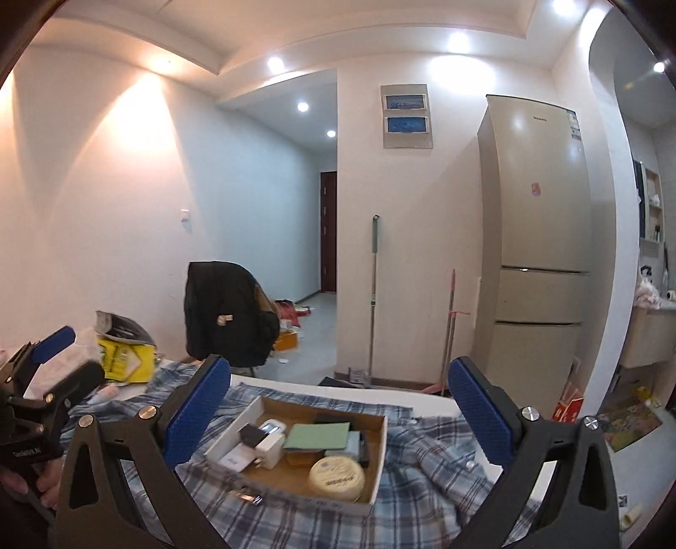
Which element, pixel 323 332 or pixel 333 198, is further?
pixel 333 198

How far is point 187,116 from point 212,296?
161.9 cm

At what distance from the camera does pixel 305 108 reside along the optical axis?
2.378 metres

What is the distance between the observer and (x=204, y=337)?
1.494 metres

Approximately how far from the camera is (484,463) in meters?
0.290

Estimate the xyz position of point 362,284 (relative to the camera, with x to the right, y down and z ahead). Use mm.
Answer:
(168, 17, 1702)

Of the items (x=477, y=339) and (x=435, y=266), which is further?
(x=435, y=266)

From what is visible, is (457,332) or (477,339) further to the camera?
(457,332)

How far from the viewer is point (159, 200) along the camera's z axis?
1.578 m

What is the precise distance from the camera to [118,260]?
4.251ft

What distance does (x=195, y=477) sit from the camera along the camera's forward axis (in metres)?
0.261

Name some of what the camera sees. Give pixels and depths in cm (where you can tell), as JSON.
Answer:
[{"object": "blue plaid cloth", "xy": [321, 520]}, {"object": "open cardboard box", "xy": [378, 456]}, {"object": "round cream tin", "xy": [337, 472], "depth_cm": 26.7}]

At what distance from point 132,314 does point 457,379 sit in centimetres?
202.8

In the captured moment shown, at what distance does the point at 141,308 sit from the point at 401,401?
1871mm

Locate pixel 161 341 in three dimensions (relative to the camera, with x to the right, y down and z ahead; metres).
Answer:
(-1.392, 0.466, 1.683)

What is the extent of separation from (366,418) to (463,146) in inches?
63.62

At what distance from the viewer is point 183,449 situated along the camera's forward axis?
6.1cm

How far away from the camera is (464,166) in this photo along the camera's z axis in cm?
135.8
